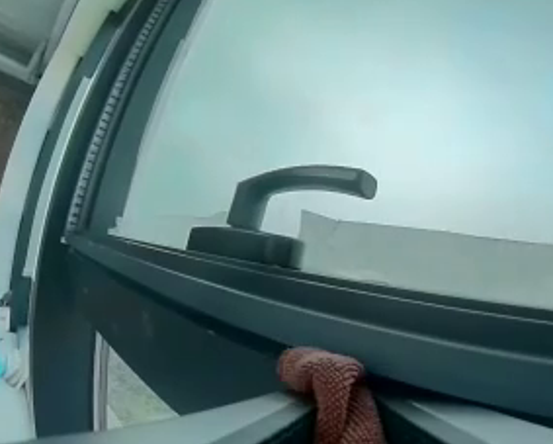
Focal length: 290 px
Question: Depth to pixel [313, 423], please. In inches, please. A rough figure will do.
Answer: around 3 in

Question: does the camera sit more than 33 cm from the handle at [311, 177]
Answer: nope

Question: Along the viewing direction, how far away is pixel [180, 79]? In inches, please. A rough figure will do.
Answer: around 21 in

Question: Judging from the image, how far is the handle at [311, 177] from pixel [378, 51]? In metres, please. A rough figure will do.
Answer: around 0.15 m

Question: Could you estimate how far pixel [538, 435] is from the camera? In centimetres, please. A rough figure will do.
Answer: around 4 cm

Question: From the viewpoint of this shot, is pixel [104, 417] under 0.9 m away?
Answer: yep

